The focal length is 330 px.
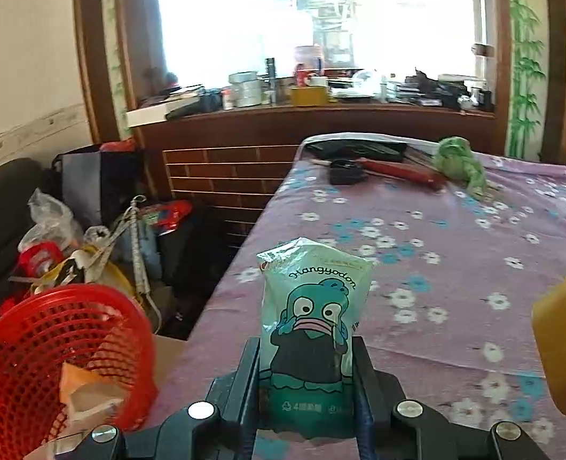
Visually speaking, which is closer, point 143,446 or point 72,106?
point 143,446

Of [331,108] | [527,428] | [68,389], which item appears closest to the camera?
[527,428]

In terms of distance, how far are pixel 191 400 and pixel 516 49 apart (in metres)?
1.216

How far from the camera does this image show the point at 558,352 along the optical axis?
0.092 m

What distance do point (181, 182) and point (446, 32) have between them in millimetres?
1047

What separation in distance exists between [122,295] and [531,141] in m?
1.225

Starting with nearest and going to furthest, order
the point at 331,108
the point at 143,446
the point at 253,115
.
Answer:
the point at 143,446
the point at 331,108
the point at 253,115

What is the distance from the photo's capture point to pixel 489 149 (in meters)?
0.801

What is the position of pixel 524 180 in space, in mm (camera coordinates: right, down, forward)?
(480, -112, 525)

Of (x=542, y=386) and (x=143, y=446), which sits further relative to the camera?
(x=542, y=386)

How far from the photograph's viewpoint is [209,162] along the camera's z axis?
3.496ft

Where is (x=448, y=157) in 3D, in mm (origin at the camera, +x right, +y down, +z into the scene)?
(289, -134, 518)

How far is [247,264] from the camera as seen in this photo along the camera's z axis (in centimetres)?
34.8

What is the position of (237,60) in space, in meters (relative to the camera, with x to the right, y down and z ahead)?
(-0.170, -0.618, 1.073)

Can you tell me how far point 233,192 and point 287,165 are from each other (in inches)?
8.72

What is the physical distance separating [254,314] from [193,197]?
3.162ft

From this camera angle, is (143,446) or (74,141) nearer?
(143,446)

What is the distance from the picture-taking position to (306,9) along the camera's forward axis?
0.909 m

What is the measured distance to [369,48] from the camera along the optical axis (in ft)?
2.991

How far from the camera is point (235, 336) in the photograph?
252mm

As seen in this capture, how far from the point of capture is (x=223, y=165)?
1048mm

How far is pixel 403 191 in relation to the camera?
492 mm

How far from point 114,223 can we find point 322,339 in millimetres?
1105
